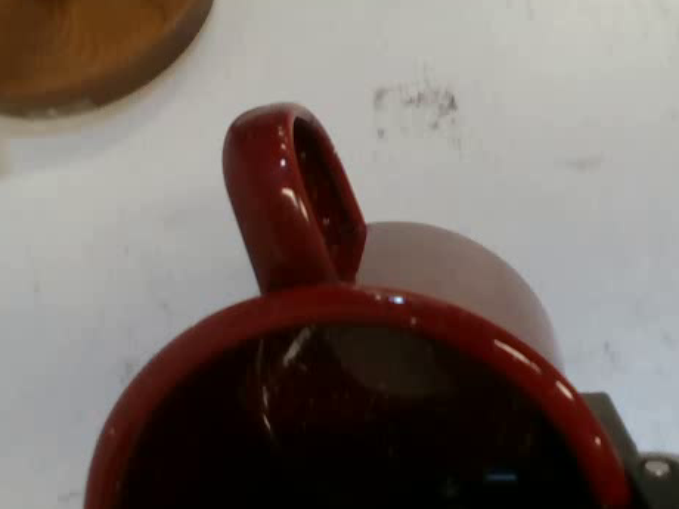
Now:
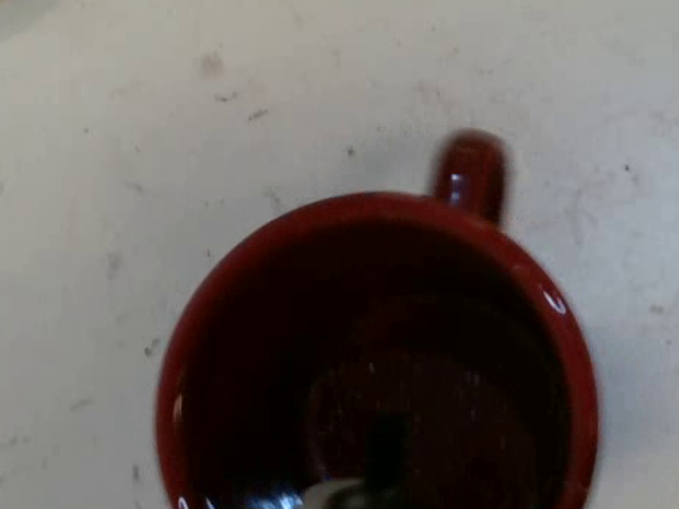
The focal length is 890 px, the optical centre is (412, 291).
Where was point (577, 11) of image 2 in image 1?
[575, 210]
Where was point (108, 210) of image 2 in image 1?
[132, 321]
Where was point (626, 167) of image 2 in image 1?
[605, 347]
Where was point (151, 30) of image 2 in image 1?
[201, 173]
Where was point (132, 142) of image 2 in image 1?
[166, 265]
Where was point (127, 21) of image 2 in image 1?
[182, 163]
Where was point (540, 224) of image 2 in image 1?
hidden
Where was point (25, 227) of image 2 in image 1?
[51, 327]
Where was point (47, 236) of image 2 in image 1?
[70, 338]
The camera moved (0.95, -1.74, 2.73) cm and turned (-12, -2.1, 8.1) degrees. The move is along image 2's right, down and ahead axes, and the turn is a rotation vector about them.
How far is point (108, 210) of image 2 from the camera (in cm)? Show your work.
Match in image 1: (132, 321)
Lens distortion: small
Without the rotation = (132, 321) rotated by (12, 2.1, -8.1) degrees = (159, 172)
Shift in x = 159 - 108 = 51 px
Pixels from centre = 159 - 412 = -253 px
Depth = (focal length * move right - pixels from centre * move ahead) / shift = (890 * 0.95 - (-253) * 2.73) / 51 = (845.5 - (-690.69)) / 51 = 1536.19 / 51 = 30.1 cm
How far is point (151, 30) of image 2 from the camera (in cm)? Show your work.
Match in image 1: (201, 173)
Lens distortion: small
Without the rotation = (201, 173) rotated by (12, 2.1, -8.1) degrees = (197, 8)
Shift in x = 197 - 151 = 46 px
Pixels from centre = 197 - 412 = -215 px
Depth = (focal length * move right - pixels from centre * move ahead) / shift = (890 * 0.95 - (-215) * 2.73) / 46 = (845.5 - (-586.95)) / 46 = 1432.45 / 46 = 31.1 cm
